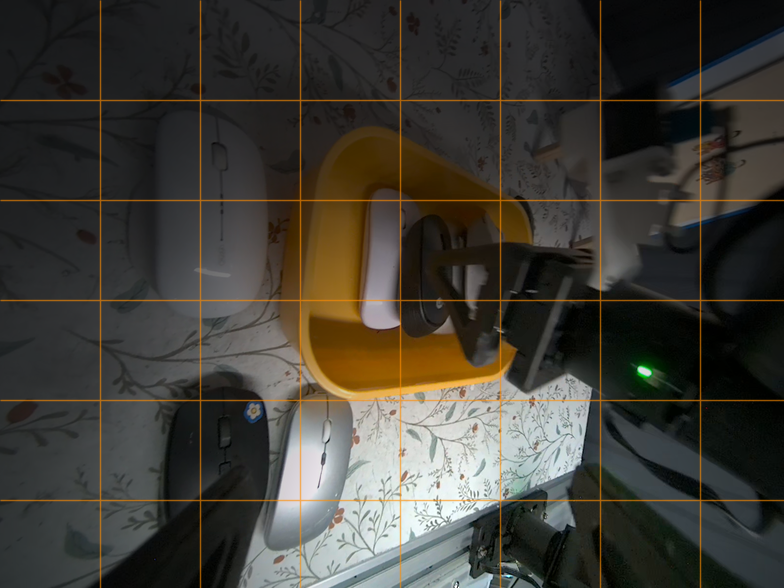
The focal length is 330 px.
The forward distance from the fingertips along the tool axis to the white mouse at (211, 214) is 12 cm.
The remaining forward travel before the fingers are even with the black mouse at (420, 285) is 17 cm.
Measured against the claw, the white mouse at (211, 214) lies left.
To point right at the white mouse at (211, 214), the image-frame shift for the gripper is up.
